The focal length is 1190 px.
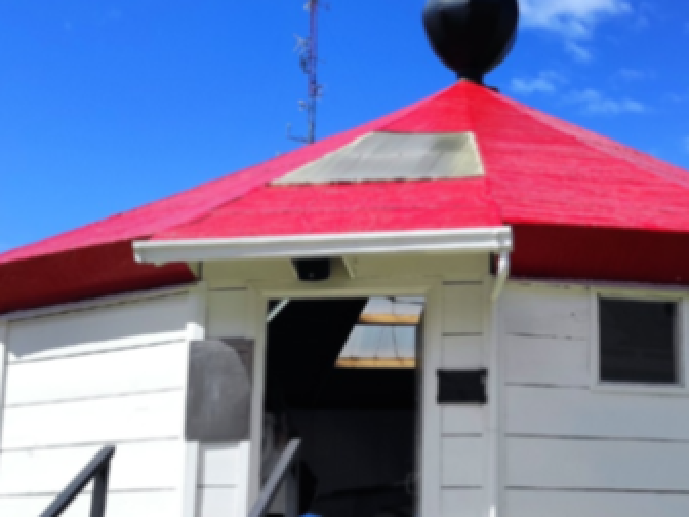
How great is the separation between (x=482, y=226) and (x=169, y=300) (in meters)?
2.57

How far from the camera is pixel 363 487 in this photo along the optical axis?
14961mm

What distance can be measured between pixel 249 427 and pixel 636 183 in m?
3.55

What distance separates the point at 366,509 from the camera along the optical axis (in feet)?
47.6

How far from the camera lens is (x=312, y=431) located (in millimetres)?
15509

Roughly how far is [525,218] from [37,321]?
13.8 feet

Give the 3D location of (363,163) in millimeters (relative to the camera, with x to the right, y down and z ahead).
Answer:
(161, -753, 9529)

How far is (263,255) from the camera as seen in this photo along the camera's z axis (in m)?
7.74

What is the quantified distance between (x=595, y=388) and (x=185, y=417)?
283 cm

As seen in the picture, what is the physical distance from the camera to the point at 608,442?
789 centimetres

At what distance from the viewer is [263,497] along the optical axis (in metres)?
5.82

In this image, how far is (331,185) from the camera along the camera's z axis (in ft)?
29.7

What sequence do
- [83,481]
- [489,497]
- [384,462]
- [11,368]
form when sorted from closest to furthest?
[83,481]
[489,497]
[11,368]
[384,462]

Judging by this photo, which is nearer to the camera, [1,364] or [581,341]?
[581,341]

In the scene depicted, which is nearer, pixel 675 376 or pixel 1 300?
pixel 675 376

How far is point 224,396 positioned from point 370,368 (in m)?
6.62

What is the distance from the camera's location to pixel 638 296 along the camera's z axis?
26.8 ft

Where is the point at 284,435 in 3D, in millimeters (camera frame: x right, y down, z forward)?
(-469, 1388, 9353)

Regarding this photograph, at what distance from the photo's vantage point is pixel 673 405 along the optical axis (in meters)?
7.99

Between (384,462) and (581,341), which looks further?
(384,462)

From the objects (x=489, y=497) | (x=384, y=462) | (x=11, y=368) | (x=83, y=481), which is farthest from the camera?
(x=384, y=462)

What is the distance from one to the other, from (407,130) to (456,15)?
258 centimetres

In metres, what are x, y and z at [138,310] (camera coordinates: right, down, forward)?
(-1.50, 0.39, 8.93)
